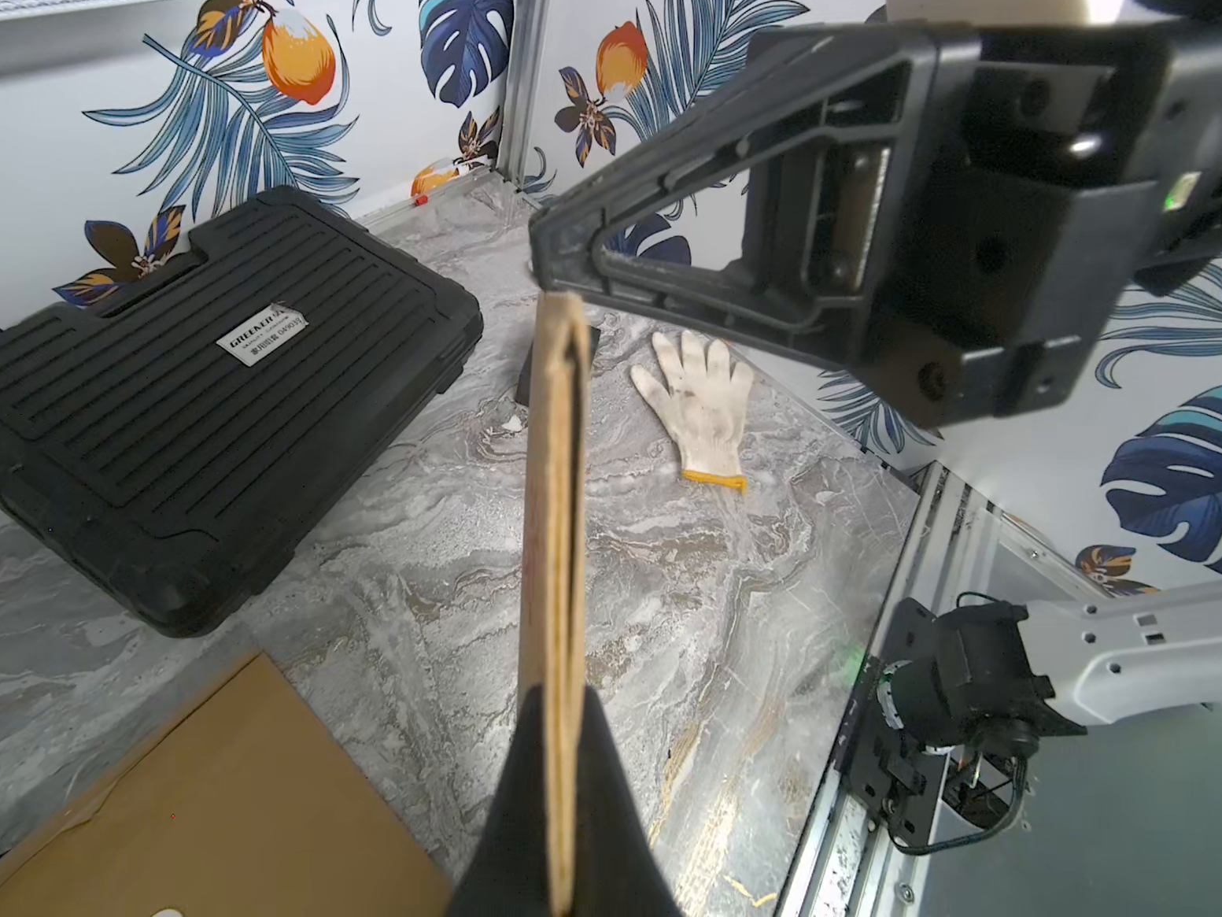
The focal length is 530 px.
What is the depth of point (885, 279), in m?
0.12
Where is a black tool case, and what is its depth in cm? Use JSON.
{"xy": [166, 459], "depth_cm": 37.9}
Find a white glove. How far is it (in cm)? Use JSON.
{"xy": [701, 403], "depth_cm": 62.8}
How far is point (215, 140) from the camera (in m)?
0.52
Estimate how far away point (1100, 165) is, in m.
0.10
